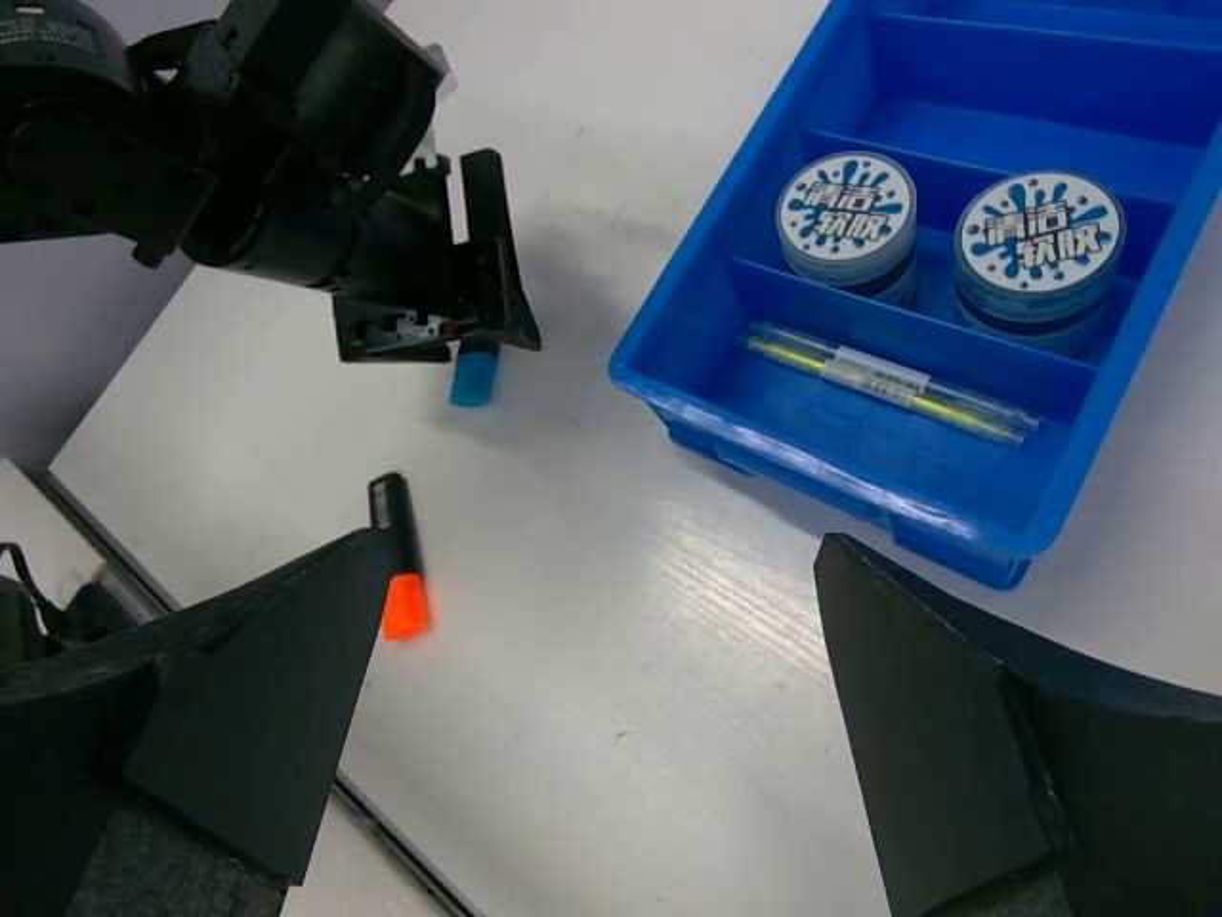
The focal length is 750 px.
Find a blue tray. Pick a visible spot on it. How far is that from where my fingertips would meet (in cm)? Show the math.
Where the fingertips would meet: pixel (598, 549), depth ≈ 14.9 cm
Blue tray: pixel (974, 90), depth ≈ 41.1 cm
Forward = object depth - fingertip depth = 41.1 - 14.9 = 26.2 cm
Right of the fingertips ≈ 19.8 cm
Down from the fingertips ≈ -22.0 cm
Total distance = sqrt(forward^2 + right^2 + down^2) = sqrt(26.2^2 + 19.8^2 + (-22.0)^2) = 39.5 cm
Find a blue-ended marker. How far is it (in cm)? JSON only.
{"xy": [472, 386], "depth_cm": 46.8}
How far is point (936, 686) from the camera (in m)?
0.090
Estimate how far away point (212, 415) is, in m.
0.569
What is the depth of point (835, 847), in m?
0.318
